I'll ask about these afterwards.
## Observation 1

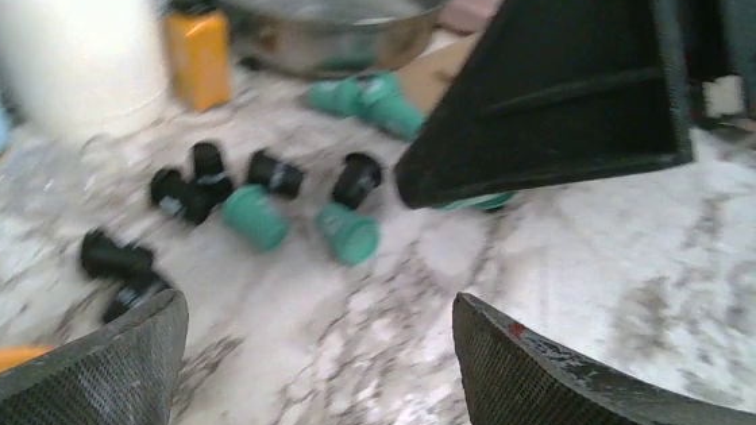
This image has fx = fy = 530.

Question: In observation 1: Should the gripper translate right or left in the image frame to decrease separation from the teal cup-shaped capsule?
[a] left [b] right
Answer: a

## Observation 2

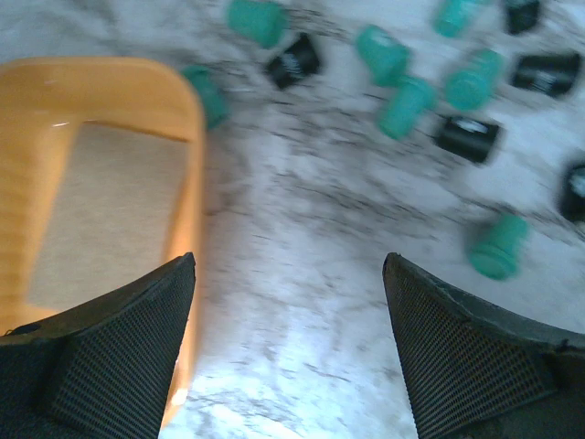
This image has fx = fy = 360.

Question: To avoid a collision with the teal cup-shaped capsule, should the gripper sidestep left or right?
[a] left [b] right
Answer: a

